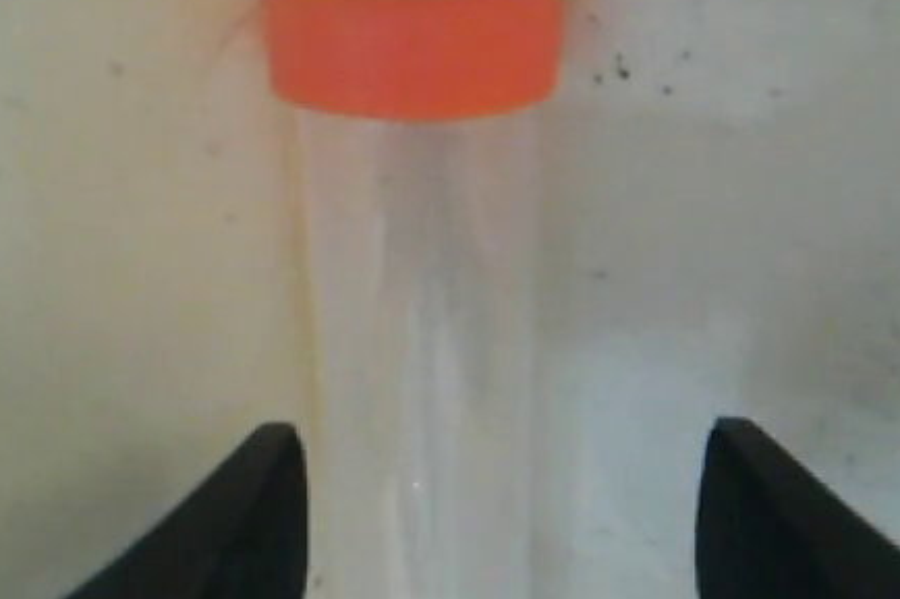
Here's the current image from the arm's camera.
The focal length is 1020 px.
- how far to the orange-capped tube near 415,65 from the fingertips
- Looks like 0.053 metres.
